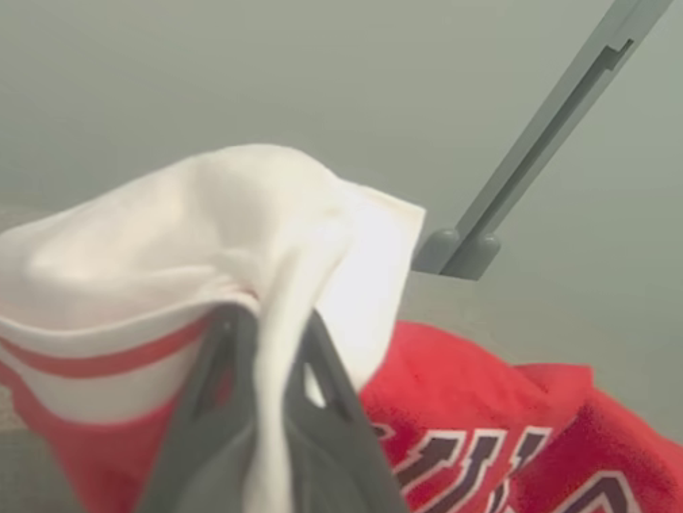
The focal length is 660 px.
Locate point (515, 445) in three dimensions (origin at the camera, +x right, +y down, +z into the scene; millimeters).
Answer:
(49, 53, 190)

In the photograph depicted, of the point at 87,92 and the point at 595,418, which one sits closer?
the point at 595,418

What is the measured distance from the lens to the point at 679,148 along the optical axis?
2.737ft

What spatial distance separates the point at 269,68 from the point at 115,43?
135 mm

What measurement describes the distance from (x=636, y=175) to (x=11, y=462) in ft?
2.663

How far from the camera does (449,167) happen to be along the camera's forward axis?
29.22 inches

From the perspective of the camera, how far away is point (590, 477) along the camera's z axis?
0.204m

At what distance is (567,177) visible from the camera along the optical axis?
2.655 ft

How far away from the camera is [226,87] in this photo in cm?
59.2

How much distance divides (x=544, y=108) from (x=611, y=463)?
0.585 meters

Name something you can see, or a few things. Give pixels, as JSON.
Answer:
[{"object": "sleeve", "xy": [200, 245]}]

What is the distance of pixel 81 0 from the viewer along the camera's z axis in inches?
19.74

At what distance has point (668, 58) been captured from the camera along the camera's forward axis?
0.734 meters

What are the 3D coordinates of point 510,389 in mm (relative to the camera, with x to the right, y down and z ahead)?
(47, 37, 190)

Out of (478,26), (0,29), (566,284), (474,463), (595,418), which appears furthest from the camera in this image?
(566,284)

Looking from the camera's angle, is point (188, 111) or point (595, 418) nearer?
point (595, 418)

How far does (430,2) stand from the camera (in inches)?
23.76

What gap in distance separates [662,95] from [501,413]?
0.698 metres
